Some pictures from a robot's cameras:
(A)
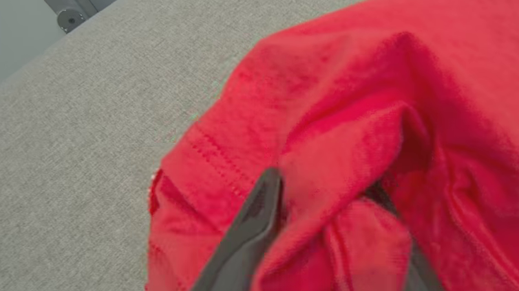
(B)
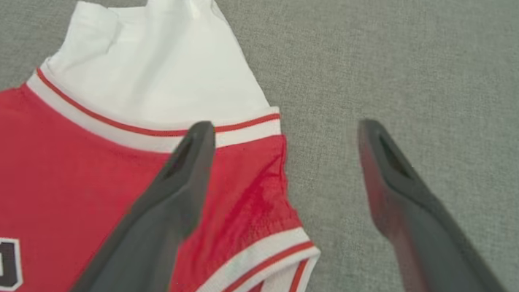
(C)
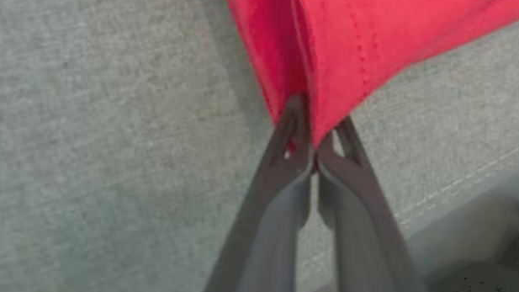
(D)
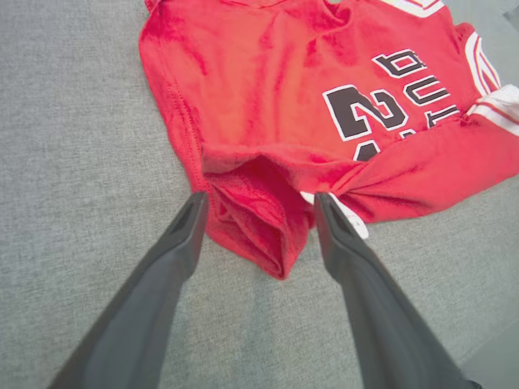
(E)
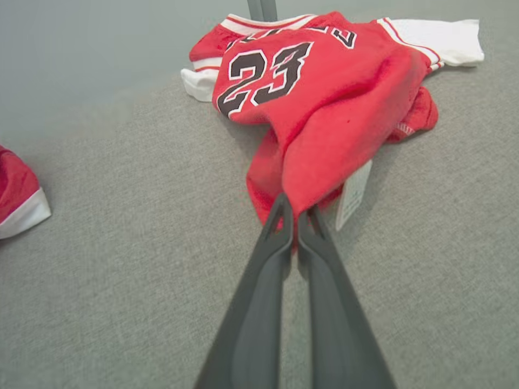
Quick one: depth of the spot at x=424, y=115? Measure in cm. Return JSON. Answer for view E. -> {"estimate_cm": 20.1}
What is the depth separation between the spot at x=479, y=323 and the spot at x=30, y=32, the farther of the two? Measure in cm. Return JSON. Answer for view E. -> {"estimate_cm": 33.5}
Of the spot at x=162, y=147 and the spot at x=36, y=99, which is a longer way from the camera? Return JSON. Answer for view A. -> {"estimate": "spot at x=36, y=99"}
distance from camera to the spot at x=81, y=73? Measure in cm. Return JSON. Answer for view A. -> {"estimate_cm": 21.9}
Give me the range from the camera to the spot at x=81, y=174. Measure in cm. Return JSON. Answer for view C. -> {"estimate_cm": 11.3}
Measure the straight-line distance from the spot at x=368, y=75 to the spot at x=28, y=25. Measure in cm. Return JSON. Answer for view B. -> {"estimate_cm": 24.1}
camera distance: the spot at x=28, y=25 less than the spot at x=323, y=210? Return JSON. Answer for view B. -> {"estimate": false}
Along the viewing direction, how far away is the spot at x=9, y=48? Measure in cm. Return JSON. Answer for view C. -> {"estimate_cm": 10.5}
